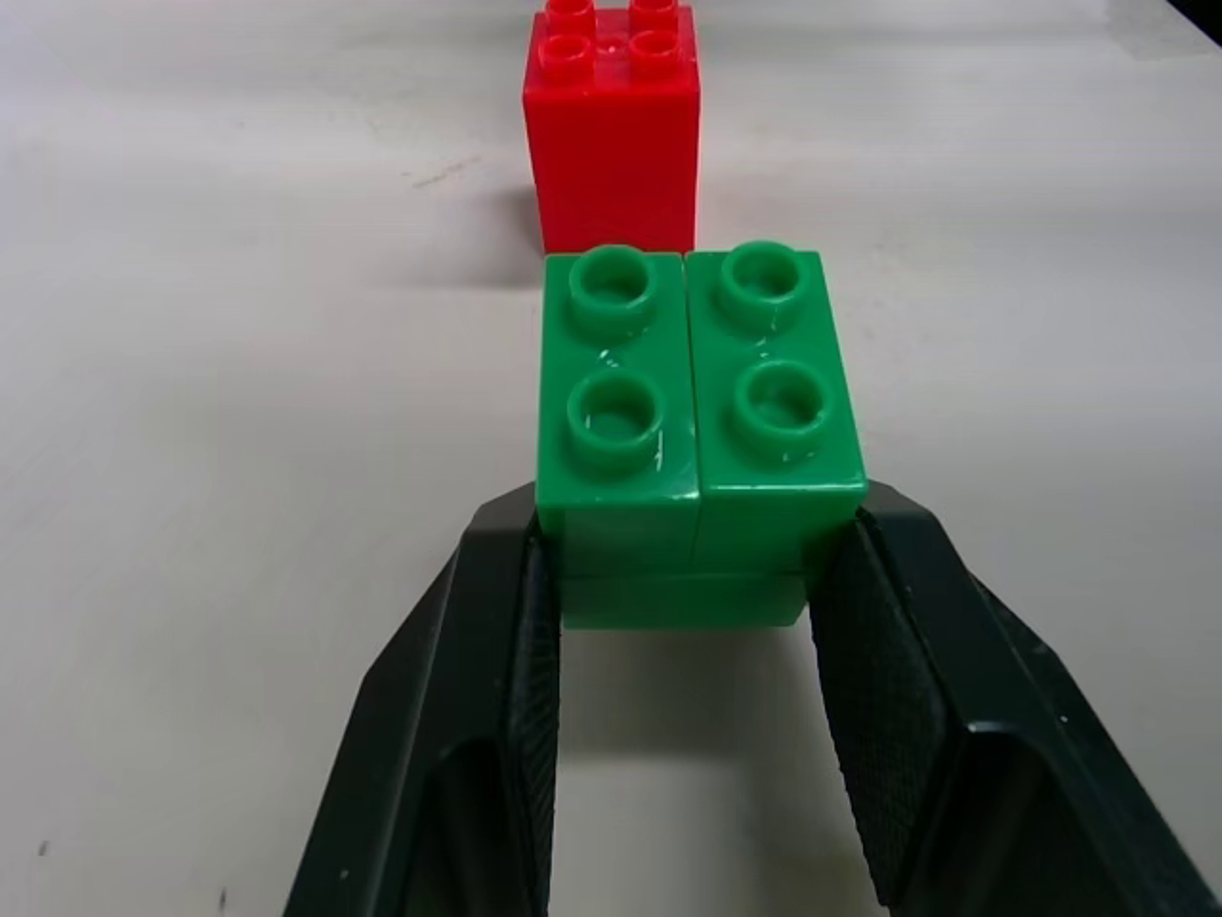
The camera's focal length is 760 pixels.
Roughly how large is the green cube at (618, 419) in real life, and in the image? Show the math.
Physical span ≈ 3.7 cm
Edges: (618, 247), (618, 574)
Span in pixels = 574 - 247 = 327 px
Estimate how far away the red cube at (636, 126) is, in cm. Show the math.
Physical span ≈ 2.9 cm
Edges: (527, 126), (697, 126)
Span in pixels = 697 - 527 = 170 px
Depth = focal length × physical span / span in pixels = 760 × 2.9 / 170 = 13.0 cm
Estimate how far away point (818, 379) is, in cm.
7.9
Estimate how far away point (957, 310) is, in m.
0.139
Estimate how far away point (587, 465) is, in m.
0.077
